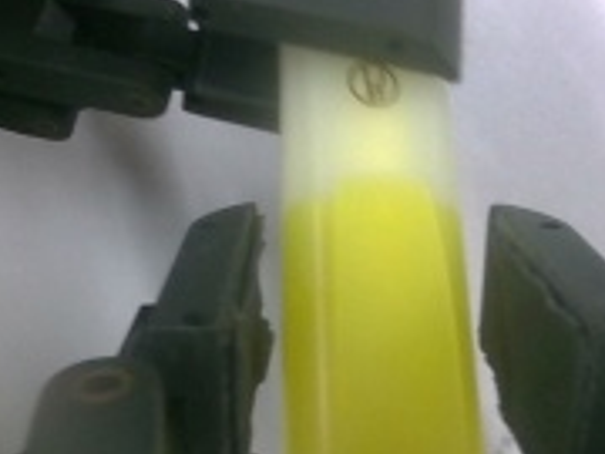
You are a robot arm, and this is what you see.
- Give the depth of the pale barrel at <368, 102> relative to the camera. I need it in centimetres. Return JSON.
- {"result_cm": 8.5}
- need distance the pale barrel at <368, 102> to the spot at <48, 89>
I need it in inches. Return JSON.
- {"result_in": 2.6}
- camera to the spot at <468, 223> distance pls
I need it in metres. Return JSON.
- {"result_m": 0.164}
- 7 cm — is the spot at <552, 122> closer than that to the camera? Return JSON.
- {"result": false}
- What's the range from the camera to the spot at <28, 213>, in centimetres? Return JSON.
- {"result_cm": 19.0}
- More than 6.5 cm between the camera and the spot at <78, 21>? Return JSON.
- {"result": true}
